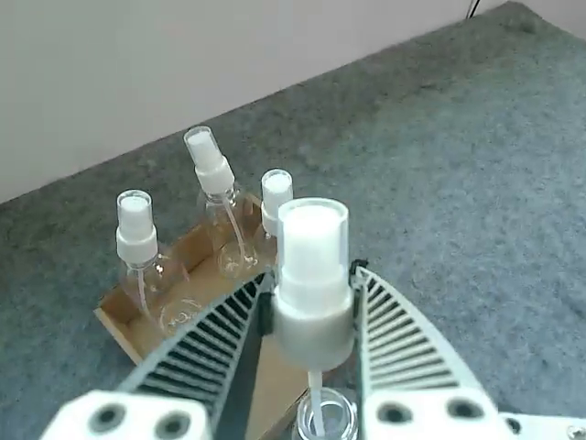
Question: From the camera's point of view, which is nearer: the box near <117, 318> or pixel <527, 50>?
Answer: Of the box near <117, 318> and pixel <527, 50>, the one in front from the camera's view is the box near <117, 318>.

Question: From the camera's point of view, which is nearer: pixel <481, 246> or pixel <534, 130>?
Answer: Of pixel <481, 246> and pixel <534, 130>, the one in front from the camera's view is pixel <481, 246>.

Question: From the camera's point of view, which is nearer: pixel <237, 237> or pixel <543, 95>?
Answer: Of pixel <237, 237> and pixel <543, 95>, the one in front from the camera's view is pixel <237, 237>.

